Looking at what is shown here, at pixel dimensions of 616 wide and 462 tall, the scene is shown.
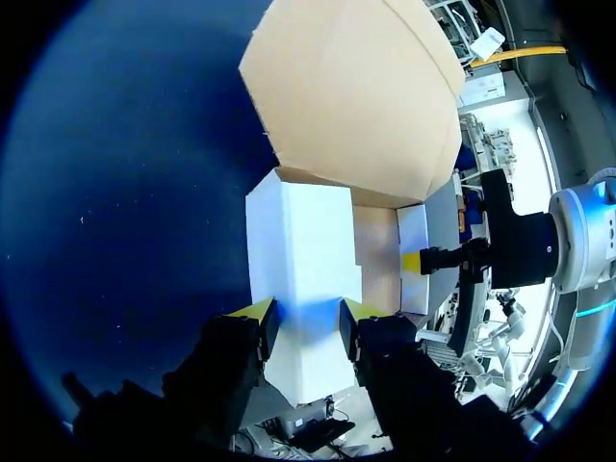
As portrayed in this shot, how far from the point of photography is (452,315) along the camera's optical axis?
2.693 m

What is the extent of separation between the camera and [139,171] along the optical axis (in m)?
0.085

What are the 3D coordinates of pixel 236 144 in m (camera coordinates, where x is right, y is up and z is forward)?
(-0.050, 0.055, 0.124)

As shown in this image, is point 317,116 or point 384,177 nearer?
point 317,116

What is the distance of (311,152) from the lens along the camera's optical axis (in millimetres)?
98

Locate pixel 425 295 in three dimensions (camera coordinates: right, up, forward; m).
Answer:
(0.137, -0.081, 0.201)

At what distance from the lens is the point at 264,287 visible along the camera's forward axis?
11.3cm

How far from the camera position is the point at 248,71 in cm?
6.0

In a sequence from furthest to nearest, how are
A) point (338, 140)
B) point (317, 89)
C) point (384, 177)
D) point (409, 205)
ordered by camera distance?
point (409, 205) → point (384, 177) → point (338, 140) → point (317, 89)

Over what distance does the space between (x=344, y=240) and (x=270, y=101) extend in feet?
0.260

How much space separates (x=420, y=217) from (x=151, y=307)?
0.261 m

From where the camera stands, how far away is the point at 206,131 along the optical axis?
0.112 m

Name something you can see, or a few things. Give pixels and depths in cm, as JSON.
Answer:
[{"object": "lid", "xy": [356, 96], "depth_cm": 8.8}]

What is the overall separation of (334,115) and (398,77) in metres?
0.057

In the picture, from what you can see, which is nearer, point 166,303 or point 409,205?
point 166,303

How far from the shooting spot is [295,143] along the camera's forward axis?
0.299 feet

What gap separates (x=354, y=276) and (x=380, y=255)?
106 mm

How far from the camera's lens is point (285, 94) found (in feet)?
0.241
